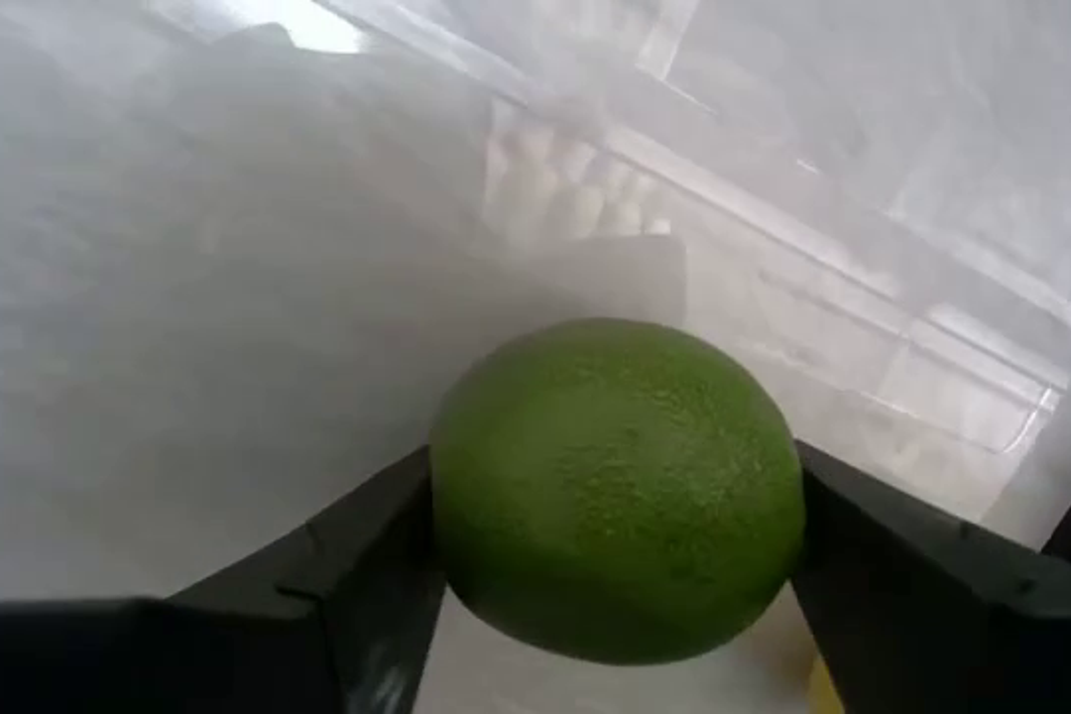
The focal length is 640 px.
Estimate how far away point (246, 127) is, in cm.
9.9
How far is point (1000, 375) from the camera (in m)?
0.148
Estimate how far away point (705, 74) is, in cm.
11.4
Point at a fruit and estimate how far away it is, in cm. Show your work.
Pixel: (619, 492)
Endpoints: (435, 503), (799, 480)
Apparent size = sqrt((799 - 435)^2 + (503 - 480)^2) = 365 px
Actual size: about 4.8 cm
Distance = focal length * actual size / apparent size = 640 * 4.8 / 365 = 8.4 cm
